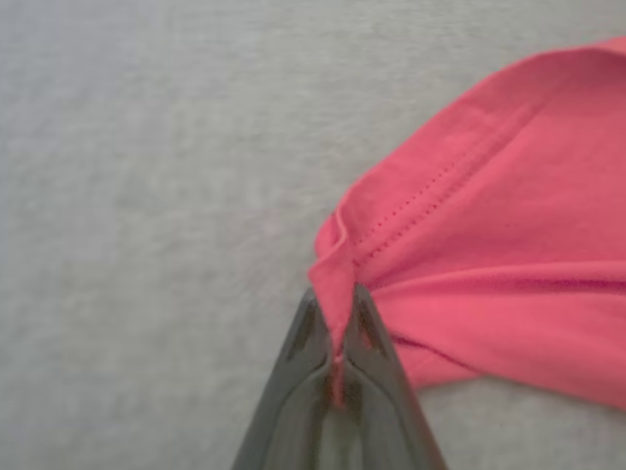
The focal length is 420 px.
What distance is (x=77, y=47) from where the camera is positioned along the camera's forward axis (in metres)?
0.144

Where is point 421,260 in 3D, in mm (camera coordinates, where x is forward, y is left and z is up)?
(106, -28, -7)

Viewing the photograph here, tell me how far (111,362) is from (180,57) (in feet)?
0.336

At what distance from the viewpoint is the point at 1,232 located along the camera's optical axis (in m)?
0.105

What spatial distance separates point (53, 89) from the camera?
0.133 m

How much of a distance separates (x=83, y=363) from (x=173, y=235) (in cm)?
3.6

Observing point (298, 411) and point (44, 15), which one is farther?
point (44, 15)

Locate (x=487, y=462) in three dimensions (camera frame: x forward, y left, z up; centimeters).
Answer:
(8.6, -3.8, -5.0)

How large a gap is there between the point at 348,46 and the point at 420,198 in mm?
75

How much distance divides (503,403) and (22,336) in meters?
0.110

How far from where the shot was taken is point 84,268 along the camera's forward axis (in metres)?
0.102

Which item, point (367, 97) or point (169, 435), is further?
point (367, 97)

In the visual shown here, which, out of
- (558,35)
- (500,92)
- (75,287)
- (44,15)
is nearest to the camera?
(75,287)

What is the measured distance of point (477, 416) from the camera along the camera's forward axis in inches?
3.57

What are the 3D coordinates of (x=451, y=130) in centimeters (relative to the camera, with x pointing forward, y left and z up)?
(12.0, -4.0, 3.0)

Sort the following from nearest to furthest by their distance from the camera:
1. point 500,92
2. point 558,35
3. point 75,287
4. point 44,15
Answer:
point 75,287, point 500,92, point 44,15, point 558,35

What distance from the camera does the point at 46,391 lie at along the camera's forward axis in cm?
8.7

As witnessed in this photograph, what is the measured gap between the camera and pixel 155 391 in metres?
0.088

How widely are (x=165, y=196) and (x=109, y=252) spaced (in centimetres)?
2.0

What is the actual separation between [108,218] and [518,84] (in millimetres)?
121

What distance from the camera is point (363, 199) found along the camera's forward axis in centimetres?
11.2

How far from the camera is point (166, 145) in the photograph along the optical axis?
0.404ft
